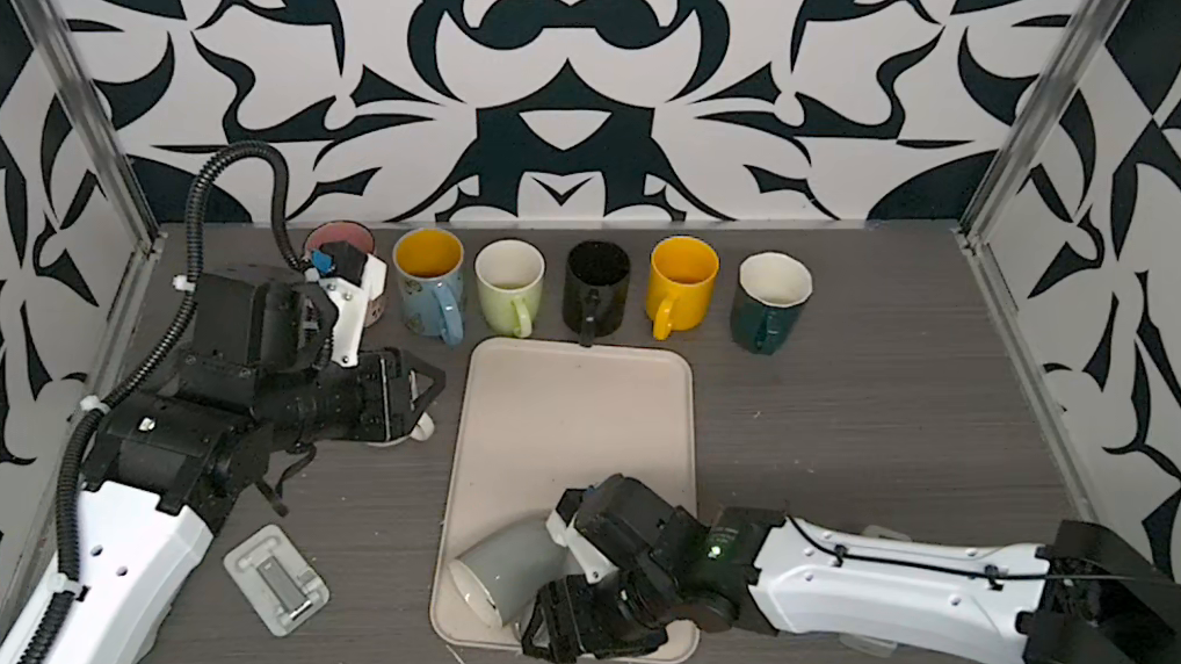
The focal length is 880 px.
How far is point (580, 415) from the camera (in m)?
1.028
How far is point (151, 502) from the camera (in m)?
0.470
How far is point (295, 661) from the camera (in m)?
0.864
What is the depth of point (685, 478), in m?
0.971
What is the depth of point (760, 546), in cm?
60.7
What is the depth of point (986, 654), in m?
0.495
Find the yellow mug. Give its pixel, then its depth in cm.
(681, 278), 105.3 cm
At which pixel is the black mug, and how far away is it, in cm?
(595, 279), 108.8 cm
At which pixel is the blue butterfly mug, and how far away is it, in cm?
(429, 272), 103.6 cm
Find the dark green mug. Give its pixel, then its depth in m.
(772, 295), 1.055 m
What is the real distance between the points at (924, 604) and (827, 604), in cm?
6.9
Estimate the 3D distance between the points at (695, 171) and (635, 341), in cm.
26.8
